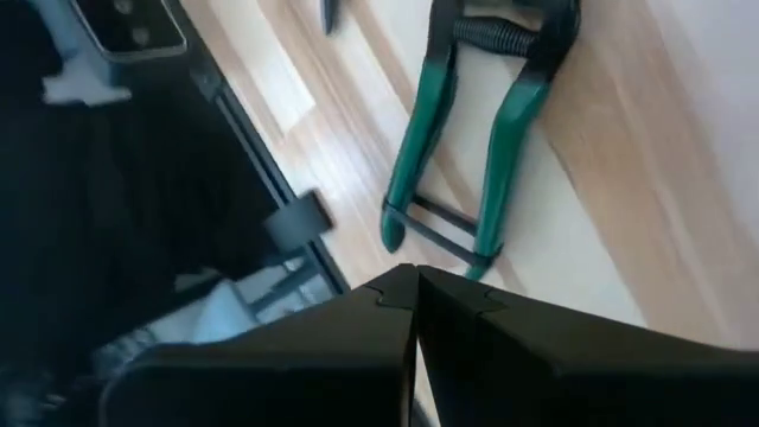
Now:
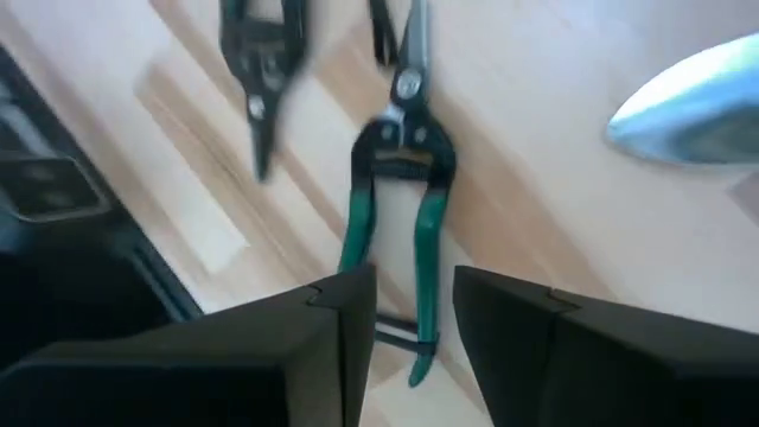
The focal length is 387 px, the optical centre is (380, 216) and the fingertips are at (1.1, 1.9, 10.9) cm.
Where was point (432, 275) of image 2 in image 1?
[506, 183]
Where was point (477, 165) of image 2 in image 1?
[608, 29]
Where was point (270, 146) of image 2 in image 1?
out of view
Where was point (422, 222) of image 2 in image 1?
[507, 114]
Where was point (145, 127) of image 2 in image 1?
out of view
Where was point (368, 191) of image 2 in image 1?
[445, 64]
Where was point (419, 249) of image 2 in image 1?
[494, 151]
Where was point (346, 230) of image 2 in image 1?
[414, 105]
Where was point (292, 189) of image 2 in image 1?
[360, 42]
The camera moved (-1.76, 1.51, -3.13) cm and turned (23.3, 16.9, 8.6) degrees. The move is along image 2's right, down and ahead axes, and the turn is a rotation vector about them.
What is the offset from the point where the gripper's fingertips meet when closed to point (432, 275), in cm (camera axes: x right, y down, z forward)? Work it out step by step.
Same point in image 1: (506, 183)
Lens distortion: small
Without the rotation = (506, 183) rotated by (-23.3, -16.9, -8.6) degrees = (395, 333)
Shift in y = 333 - 275 = 58 px
Pixels from centre = 333 - 216 = 117 px
Depth = (focal length * move down - pixels from centre * move ahead) / shift = (387 * 1.51 - 117 * (-3.13)) / 58 = (584.37 - (-366.21)) / 58 = 950.58 / 58 = 16.4 cm
Right of the camera = (x - centre x) * depth / focal length = (432 - 380) * 16.4 / 387 = 2.2 cm
Down from the camera = (y - centre y) * depth / focal length = (275 - 216) * 16.4 / 387 = 2.5 cm
From the fingertips = (right, down, depth) - fingertips = (2.2, 2.5, 16.4) - (1.1, 1.9, 10.9) = (1.1, 0.6, 5.5) cm
Would the fingertips close on that exact spot? no
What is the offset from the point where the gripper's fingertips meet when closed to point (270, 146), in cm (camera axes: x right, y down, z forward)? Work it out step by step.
Same point in image 1: out of view, so can't triangulate
Estimated depth: about 19.5 cm
Right of the camera = (x - centre x) * depth / focal length = (270 - 380) * 19.5 / 387 = -5.5 cm
Down from the camera = (y - centre y) * depth / focal length = (146 - 216) * 19.5 / 387 = -3.5 cm
From the fingertips = (right, down, depth) - fingertips = (-5.5, -3.5, 19.5) - (1.1, 1.9, 10.9) = (-6.6, -5.4, 8.6) cm
Would the fingertips close on that exact spot? no
